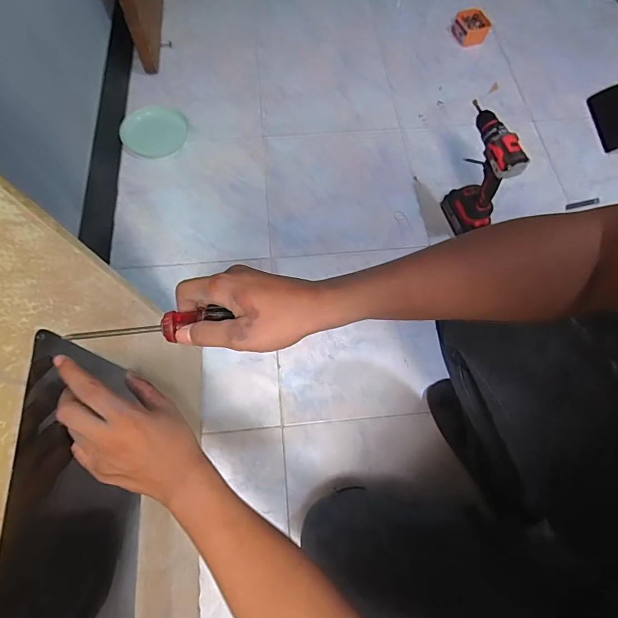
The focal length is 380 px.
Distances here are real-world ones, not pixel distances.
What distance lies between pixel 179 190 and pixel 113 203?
17.5cm

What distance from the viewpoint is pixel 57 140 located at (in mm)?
831

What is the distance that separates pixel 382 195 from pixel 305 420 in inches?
25.15

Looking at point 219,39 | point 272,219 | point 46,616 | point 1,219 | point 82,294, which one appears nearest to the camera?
point 1,219

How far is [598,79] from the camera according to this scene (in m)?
1.22

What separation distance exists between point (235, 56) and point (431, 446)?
4.390 ft

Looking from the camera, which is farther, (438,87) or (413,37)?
(413,37)

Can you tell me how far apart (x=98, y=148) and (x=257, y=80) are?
55.6 centimetres

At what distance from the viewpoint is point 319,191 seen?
1.07 meters

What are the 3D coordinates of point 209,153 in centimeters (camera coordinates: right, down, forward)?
(-29.4, -45.8, 112.3)

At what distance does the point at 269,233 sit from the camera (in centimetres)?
99.5

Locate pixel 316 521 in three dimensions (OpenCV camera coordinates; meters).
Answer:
(0.013, 0.372, 0.667)

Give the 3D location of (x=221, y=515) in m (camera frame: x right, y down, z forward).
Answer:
(-0.085, 0.201, 0.370)

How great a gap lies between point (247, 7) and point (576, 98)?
1191mm

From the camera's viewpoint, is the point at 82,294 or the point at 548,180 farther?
the point at 548,180

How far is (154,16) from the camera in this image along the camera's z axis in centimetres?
121.4

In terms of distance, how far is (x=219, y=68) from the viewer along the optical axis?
127.2 centimetres

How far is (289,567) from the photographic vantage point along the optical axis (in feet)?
1.14

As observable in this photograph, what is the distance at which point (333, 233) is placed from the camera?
100.4 centimetres

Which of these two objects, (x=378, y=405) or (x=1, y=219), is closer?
(x=1, y=219)

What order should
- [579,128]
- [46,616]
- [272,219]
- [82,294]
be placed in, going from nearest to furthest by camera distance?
1. [82,294]
2. [46,616]
3. [272,219]
4. [579,128]

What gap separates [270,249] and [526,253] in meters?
0.70

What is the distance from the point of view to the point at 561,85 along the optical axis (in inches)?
48.27
